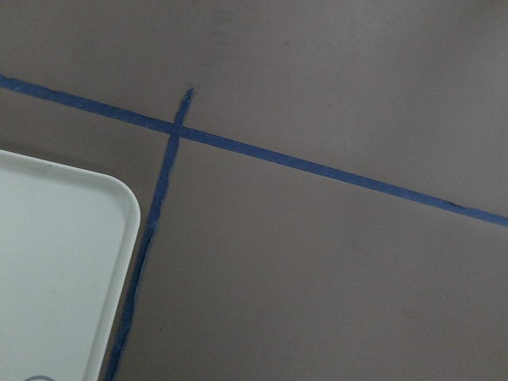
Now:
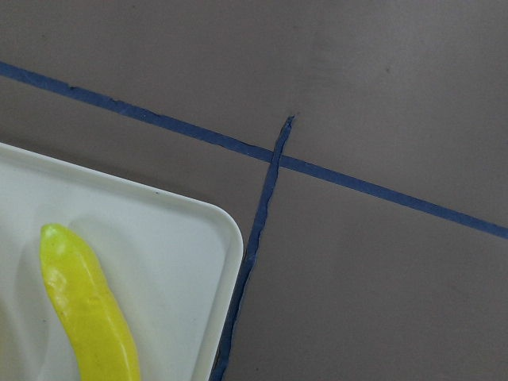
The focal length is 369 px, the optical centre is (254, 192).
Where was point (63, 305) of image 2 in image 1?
out of view
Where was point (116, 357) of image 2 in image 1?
out of view
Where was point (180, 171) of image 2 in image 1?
[78, 145]
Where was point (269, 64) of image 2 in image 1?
[167, 39]
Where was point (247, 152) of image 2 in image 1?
[146, 125]
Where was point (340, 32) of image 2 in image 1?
[238, 7]
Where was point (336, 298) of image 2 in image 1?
[240, 262]
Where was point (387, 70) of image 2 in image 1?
[287, 42]
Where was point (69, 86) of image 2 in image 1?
out of view
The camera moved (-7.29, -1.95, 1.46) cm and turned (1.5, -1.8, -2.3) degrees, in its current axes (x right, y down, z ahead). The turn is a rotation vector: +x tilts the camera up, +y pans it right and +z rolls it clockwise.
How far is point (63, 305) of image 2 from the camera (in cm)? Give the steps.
Match in image 1: out of view, so can't triangulate
Depth by eye: about 23.6 cm
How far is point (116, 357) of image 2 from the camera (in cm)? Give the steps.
Match in image 1: out of view, so can't triangulate
Depth by eye: about 23.7 cm
